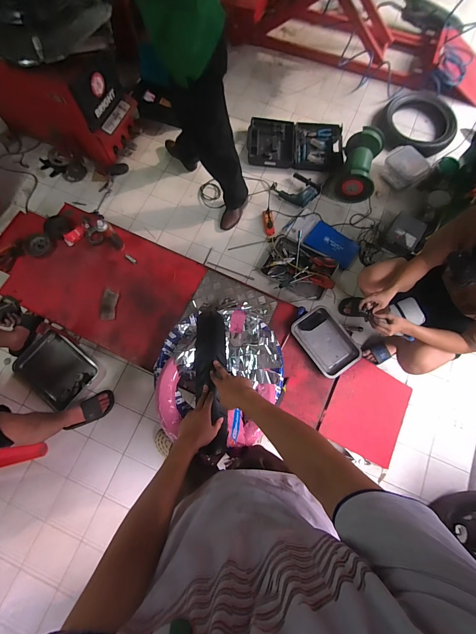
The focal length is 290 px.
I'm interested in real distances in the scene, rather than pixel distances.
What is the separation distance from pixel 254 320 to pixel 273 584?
98.7cm

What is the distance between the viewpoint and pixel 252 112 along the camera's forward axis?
1.858 meters

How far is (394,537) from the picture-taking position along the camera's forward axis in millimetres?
302

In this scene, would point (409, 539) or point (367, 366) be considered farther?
point (367, 366)

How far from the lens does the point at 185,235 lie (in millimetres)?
1692

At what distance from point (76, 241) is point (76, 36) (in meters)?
0.828

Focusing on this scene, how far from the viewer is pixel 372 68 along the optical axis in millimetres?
1739

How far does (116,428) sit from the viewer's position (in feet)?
4.598

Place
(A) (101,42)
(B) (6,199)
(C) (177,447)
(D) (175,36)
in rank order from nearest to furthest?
(C) (177,447)
(D) (175,36)
(A) (101,42)
(B) (6,199)

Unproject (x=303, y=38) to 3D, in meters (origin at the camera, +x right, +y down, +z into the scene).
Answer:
(0.441, -1.886, 1.952)

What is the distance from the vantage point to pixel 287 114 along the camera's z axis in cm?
194.0

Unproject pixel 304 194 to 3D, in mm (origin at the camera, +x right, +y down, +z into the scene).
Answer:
(380, -705, 1654)

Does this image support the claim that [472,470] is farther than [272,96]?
No

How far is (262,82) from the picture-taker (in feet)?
6.228

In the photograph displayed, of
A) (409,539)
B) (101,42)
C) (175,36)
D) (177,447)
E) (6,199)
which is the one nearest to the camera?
(409,539)

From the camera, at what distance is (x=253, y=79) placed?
74.72 inches

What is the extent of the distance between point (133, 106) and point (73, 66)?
0.366 m

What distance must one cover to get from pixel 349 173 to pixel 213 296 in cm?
97.3

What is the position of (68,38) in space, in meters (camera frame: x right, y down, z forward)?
(-0.675, -1.113, 1.150)

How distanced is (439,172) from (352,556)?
195.2cm

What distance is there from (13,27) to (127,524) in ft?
6.051

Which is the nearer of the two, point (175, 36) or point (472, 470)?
point (175, 36)

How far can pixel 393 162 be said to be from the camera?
1.619 m
